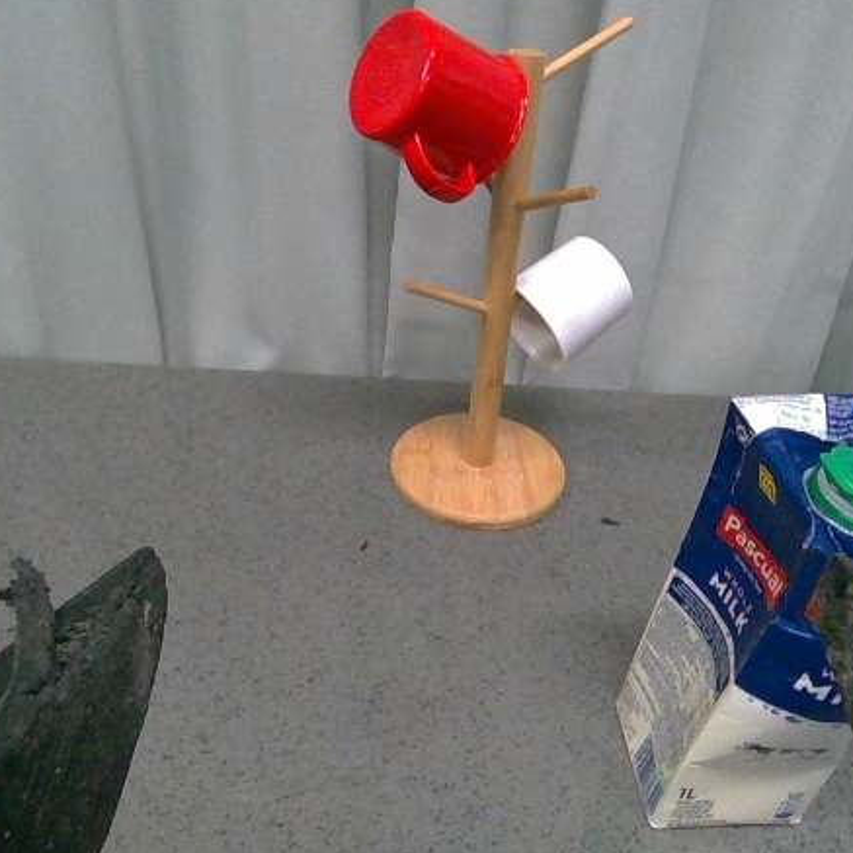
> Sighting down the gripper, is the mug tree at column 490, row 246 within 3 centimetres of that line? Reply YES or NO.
NO
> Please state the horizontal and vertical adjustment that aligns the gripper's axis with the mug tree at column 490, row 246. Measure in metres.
0.039 metres right, then 0.071 metres down
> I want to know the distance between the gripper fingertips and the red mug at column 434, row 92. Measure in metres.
about 0.328 metres
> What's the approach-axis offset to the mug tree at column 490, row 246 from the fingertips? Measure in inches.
about 15.3 inches
